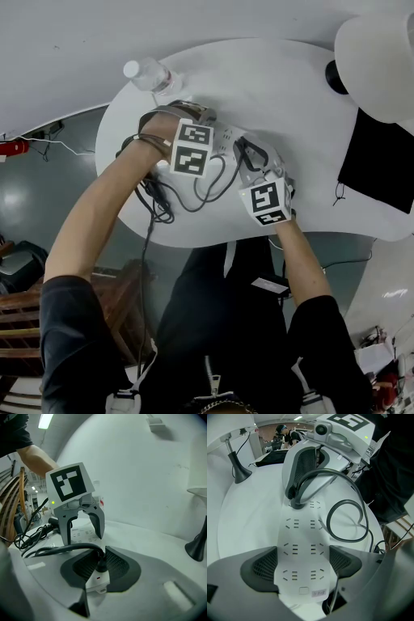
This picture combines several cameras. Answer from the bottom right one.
The surface at 255,509 lies at a distance from the long white multi-socket power strip located at 300,535 of about 142 mm.
Measured from the camera, the surface at 307,551 is 92 mm away.
From where the picture was taken, the surface at 347,545 is about 137 mm away.
Judging by eye, the long white multi-socket power strip located at 300,535 is 99 mm from the camera.
The Euclidean distance from the surface at 317,545 to the surface at 307,551 measures 20 mm.
